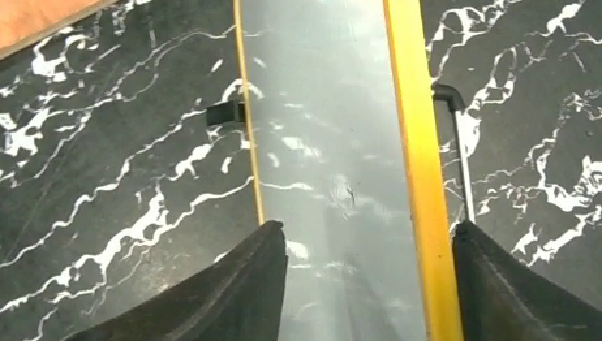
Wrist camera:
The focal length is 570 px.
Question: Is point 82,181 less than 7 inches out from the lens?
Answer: No

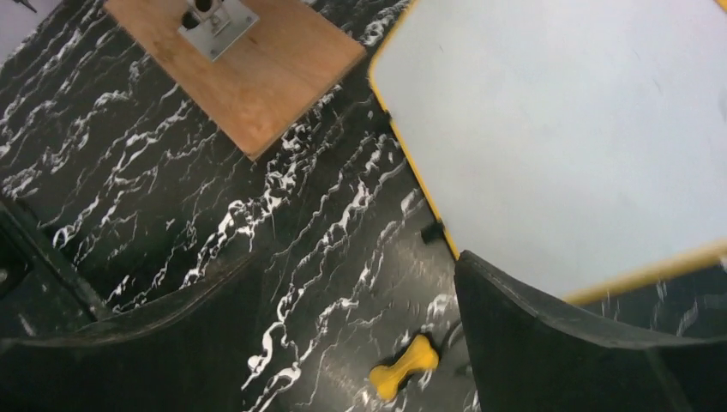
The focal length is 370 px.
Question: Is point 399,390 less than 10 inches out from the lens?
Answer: No

